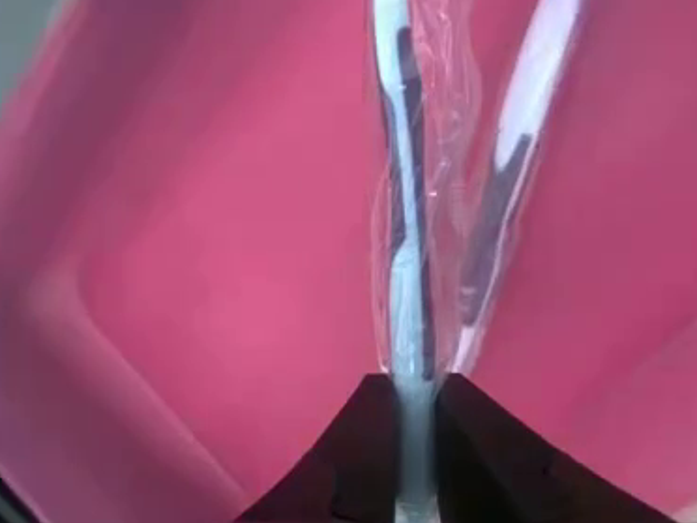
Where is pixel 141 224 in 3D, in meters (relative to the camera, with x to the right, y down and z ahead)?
(-0.078, -0.014, 0.231)

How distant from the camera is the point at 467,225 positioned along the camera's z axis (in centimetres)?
18.9

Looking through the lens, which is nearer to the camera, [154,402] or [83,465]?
[83,465]

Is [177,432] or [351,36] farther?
[177,432]

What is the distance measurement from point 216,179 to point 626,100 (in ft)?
0.445

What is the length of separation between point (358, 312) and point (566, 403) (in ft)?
0.244

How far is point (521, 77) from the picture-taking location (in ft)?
0.593

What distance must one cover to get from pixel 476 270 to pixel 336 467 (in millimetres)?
129

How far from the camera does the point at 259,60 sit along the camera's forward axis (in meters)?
0.208

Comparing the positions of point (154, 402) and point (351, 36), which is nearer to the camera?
point (351, 36)

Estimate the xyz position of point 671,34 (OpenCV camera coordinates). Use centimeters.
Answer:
(9.1, -6.3, 17.0)

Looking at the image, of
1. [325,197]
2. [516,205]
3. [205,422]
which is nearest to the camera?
[516,205]

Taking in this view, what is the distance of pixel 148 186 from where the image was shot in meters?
0.228

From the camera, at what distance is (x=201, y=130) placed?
218 millimetres

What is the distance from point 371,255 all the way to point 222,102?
75mm

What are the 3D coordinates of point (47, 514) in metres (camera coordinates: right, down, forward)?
(-0.097, 0.082, 0.193)

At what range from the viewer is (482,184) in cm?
18.7

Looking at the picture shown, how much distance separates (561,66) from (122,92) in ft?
0.471

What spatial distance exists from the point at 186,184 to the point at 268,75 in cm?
4.9

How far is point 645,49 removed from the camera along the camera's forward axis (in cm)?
17.3

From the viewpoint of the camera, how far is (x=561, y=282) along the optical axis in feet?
0.614

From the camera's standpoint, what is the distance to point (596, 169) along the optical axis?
180 millimetres

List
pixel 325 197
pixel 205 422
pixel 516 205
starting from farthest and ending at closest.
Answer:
1. pixel 205 422
2. pixel 325 197
3. pixel 516 205
